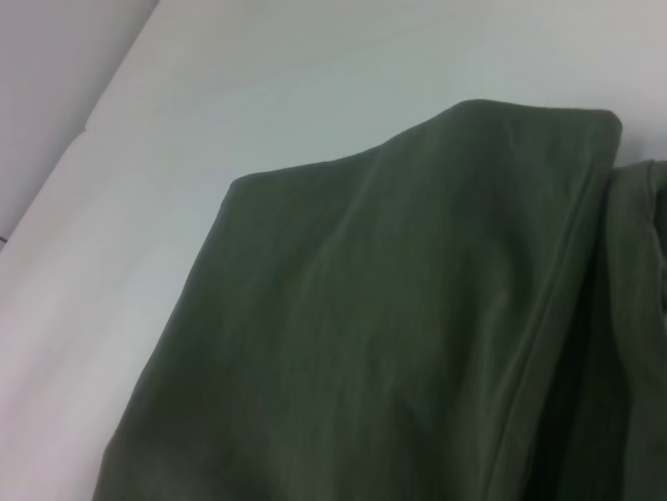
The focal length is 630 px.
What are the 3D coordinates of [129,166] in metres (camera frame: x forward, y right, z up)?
(0.622, -0.205, 0.085)

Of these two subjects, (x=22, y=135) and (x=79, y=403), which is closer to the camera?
(x=79, y=403)

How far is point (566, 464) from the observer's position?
195mm

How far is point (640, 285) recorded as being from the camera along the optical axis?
20.0cm

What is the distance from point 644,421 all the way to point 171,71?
2.049 ft

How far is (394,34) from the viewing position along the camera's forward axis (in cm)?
43.2

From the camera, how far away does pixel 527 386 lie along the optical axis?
20.4 cm

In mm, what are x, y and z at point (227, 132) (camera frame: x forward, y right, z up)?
(520, -92, 99)

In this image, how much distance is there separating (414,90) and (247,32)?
11.27 inches

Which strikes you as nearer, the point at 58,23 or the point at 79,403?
the point at 79,403

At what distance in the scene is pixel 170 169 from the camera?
55.5cm

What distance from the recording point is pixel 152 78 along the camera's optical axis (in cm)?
72.1

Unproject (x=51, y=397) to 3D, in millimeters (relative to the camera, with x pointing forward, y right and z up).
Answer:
(470, -212, -106)

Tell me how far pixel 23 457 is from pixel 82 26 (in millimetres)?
577

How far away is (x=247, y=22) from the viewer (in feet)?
2.05

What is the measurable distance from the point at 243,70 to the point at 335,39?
0.12 m

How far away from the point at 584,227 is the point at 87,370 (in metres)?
0.37

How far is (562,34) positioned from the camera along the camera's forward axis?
12.80 inches

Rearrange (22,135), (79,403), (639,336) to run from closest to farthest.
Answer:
1. (639,336)
2. (79,403)
3. (22,135)

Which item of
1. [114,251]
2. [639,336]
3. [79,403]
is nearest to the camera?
[639,336]

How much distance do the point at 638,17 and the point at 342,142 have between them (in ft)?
0.58

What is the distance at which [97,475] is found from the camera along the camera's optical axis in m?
0.38

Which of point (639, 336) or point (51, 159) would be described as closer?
point (639, 336)
